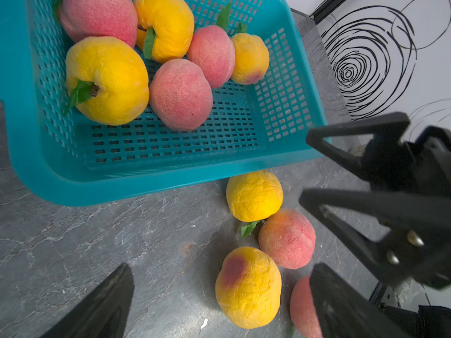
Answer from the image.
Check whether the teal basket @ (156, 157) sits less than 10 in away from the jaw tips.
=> yes
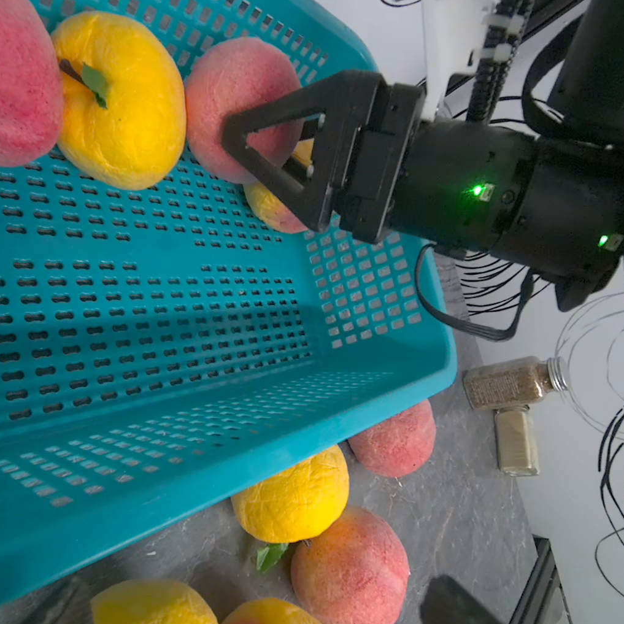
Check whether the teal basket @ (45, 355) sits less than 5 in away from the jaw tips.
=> no
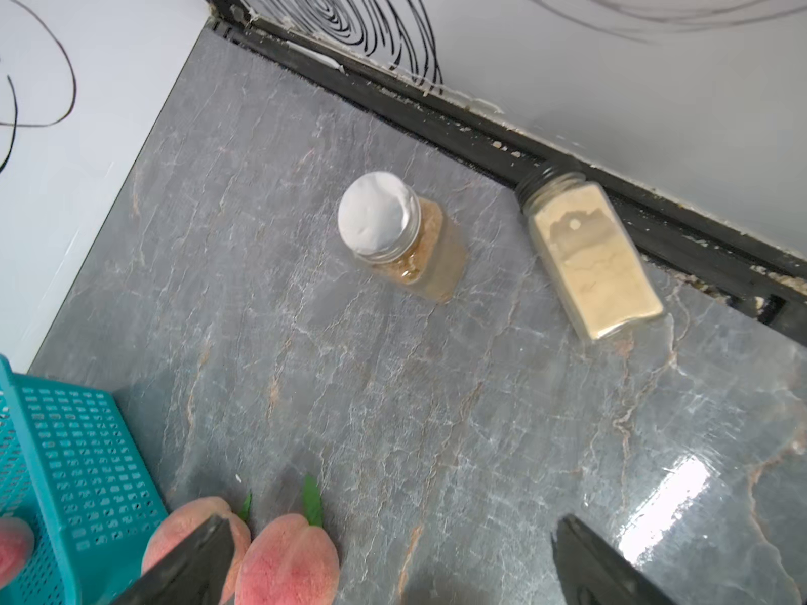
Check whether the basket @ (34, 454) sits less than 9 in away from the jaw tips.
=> no
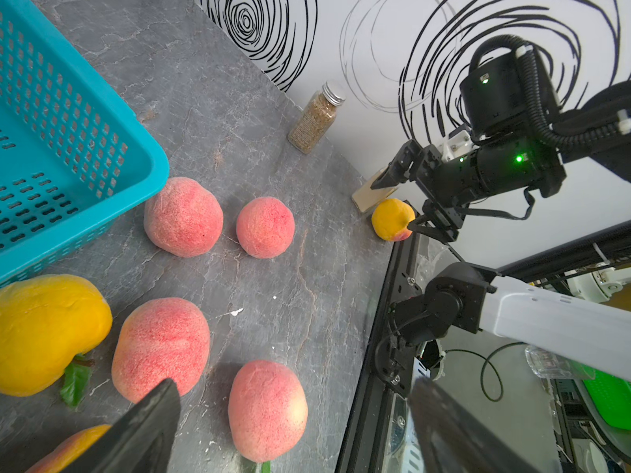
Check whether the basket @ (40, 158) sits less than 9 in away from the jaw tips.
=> no
